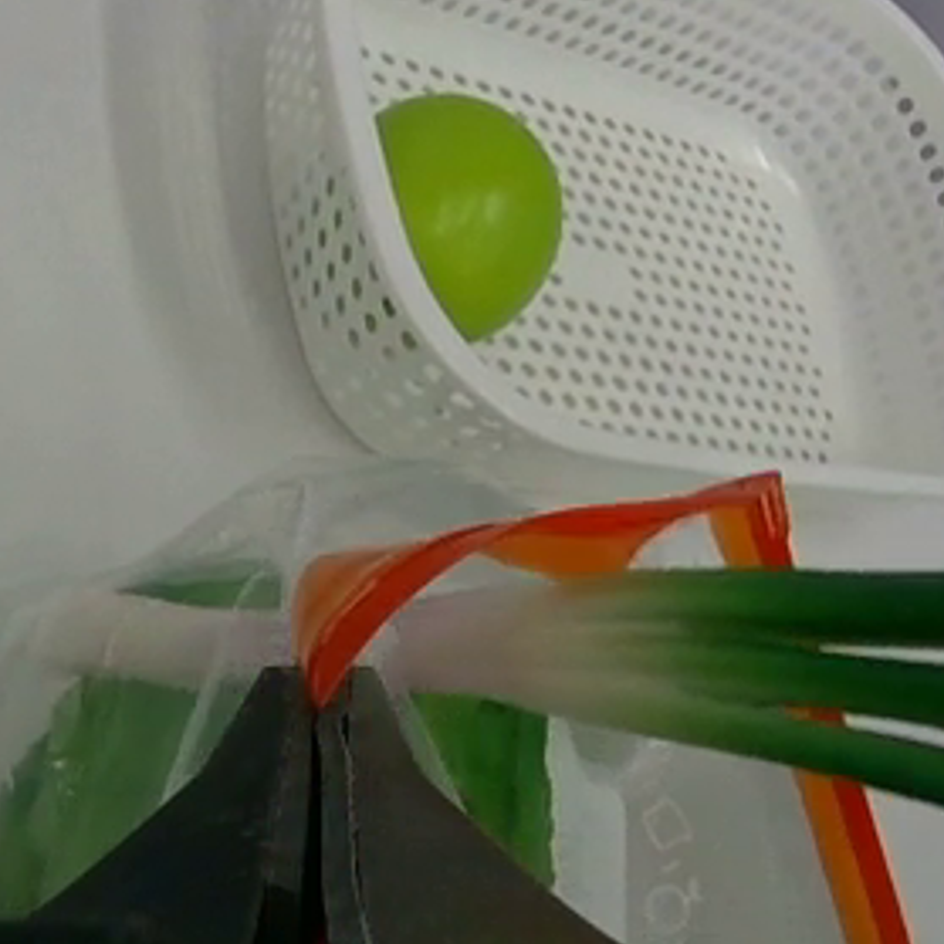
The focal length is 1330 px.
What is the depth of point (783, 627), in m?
0.140
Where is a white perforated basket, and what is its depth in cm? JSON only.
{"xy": [790, 285], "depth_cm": 60.8}
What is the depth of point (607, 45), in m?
0.561
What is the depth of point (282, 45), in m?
0.441
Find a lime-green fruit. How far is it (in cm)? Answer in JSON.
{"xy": [475, 177], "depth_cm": 40.5}
